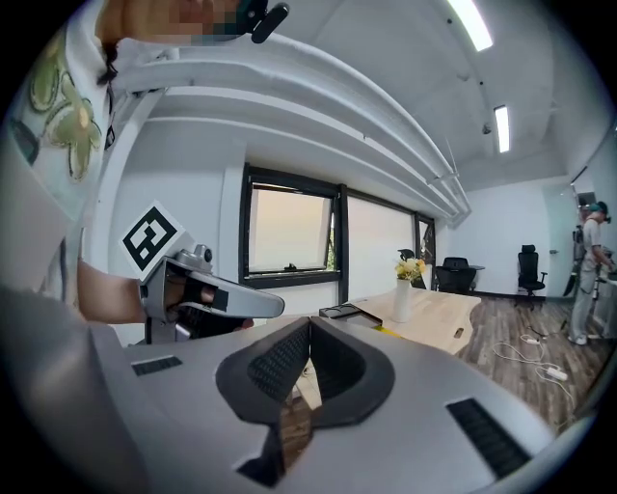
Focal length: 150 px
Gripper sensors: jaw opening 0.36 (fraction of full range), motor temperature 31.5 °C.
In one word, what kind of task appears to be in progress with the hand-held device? Manipulation
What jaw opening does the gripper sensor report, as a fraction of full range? The reported jaw opening is 0.36 of full range.
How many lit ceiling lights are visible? Two lights
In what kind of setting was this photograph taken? It was taken in an office-like room with white walls and a wooden floor.
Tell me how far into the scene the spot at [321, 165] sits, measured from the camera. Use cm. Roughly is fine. 109
